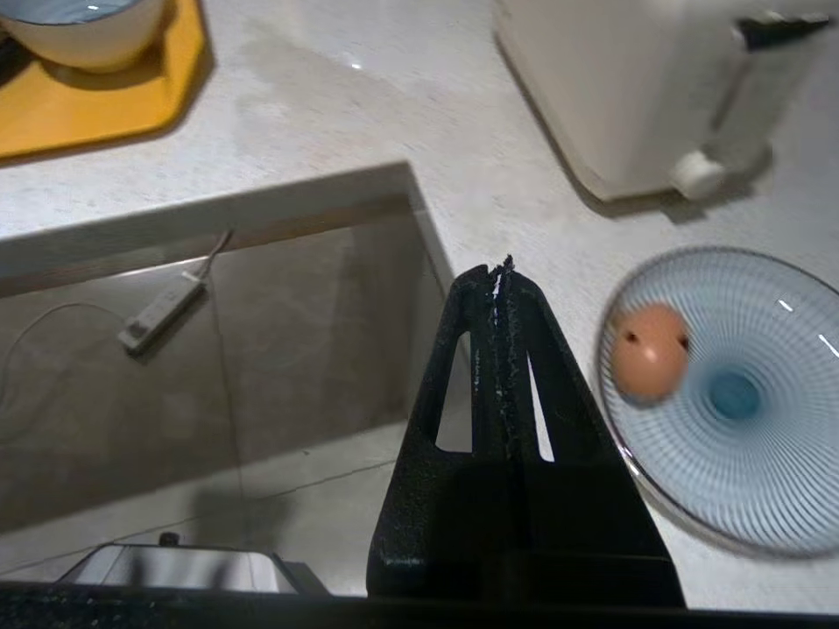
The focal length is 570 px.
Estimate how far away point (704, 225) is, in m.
0.408
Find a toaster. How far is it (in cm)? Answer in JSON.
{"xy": [638, 94], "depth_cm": 31.5}
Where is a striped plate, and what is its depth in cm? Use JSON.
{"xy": [805, 454], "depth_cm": 31.5}
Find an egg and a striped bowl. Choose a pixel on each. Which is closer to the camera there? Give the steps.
Egg: at (647, 351), depth ≈ 30.4 cm
Striped bowl: at (89, 29), depth ≈ 38.2 cm
Depths: 30.4 < 38.2
Answer: egg
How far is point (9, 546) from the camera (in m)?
1.020
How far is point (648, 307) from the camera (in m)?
0.321
